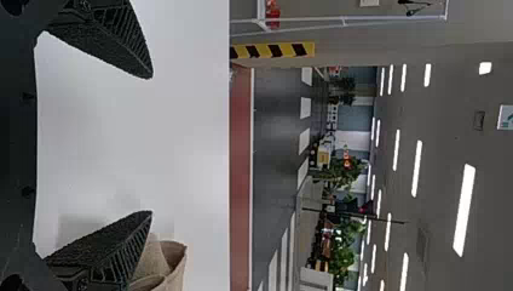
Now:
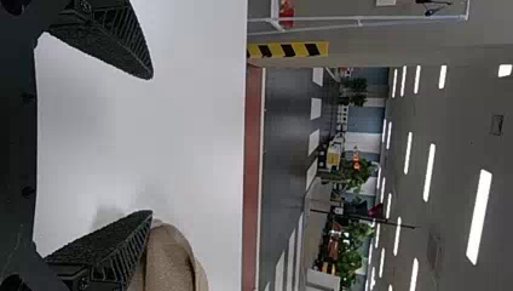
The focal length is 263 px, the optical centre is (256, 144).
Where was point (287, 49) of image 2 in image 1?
[274, 49]
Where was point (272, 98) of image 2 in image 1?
[262, 98]
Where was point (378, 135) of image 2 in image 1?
[367, 133]
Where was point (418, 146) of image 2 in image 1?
[405, 143]
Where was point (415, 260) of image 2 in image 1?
[405, 255]
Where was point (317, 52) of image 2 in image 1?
[304, 52]
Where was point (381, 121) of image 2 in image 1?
[370, 120]
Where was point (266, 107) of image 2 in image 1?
[256, 107]
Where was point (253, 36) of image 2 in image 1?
[239, 37]
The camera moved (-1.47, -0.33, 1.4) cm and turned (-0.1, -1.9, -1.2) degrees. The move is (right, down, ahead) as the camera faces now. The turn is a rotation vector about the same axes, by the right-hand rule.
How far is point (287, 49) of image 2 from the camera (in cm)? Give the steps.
In image 1: (274, 49)
Lens distortion: small
Without the rotation = (274, 49) rotated by (0.1, 1.9, 1.2) degrees = (285, 49)
Disparity in x = 285 − 287 = -2 px, too small to triangulate
Estimated depth ≈ 204.0 cm
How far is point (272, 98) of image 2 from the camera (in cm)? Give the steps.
In image 1: (262, 98)
Lens distortion: small
Without the rotation = (262, 98) rotated by (0.1, 1.9, 1.2) degrees = (272, 98)
Disparity in x = 272 − 272 = 0 px, too small to triangulate
Estimated depth ≈ 346.5 cm
